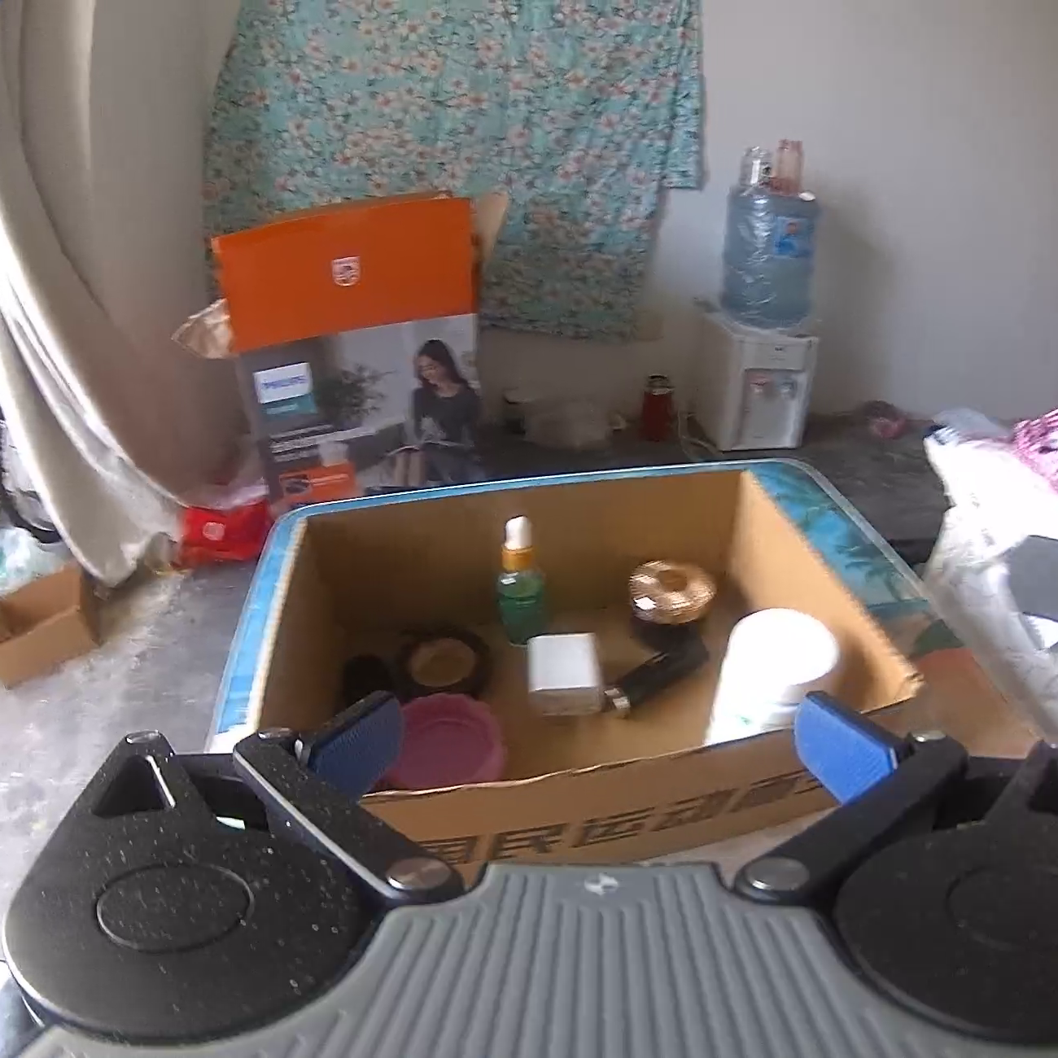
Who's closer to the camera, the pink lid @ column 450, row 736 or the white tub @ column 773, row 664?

white tub

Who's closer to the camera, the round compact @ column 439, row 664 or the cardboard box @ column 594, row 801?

cardboard box

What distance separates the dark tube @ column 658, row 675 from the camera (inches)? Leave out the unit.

15.9

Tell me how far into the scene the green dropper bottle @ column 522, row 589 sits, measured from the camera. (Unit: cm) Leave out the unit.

41.6

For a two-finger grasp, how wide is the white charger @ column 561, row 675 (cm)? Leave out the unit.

4.8

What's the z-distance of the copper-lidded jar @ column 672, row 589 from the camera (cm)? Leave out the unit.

43.5

